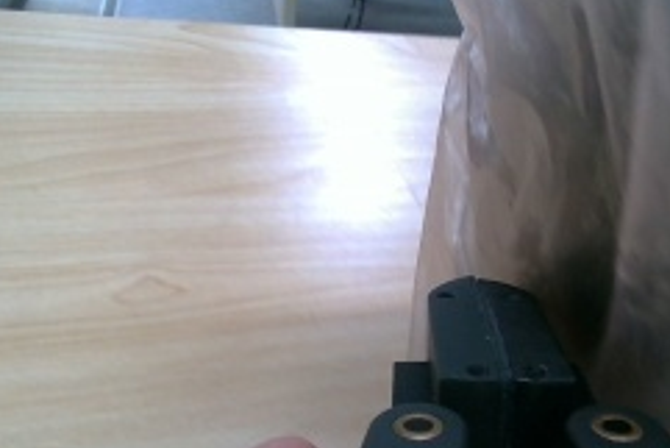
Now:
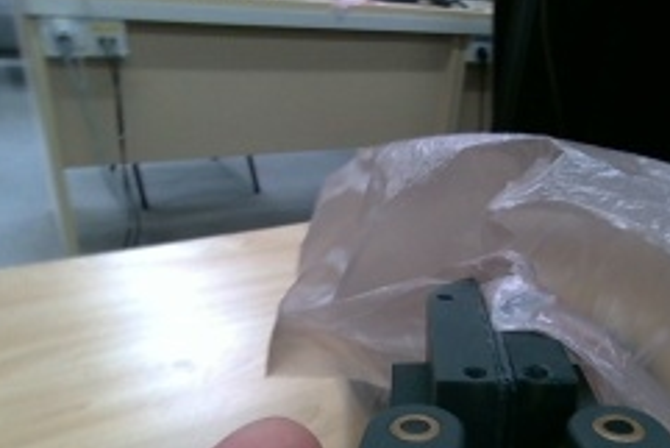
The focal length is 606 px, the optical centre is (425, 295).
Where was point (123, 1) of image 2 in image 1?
out of view
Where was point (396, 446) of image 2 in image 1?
on the gripper
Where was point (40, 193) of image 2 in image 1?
out of view
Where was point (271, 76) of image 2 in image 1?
out of view
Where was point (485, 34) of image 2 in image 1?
out of view
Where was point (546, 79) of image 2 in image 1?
out of view
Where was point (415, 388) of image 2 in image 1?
on the gripper
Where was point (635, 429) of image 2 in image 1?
on the gripper
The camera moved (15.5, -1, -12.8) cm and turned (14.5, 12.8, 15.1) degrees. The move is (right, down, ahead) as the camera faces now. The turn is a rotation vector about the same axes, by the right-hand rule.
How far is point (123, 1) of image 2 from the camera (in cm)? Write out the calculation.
Same point in image 1: out of view, so can't triangulate
Depth ≈ 132.9 cm
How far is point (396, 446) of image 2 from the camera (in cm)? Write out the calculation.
Same point in image 1: it moves with the camera, so can't triangulate
Depth ≈ 6.9 cm
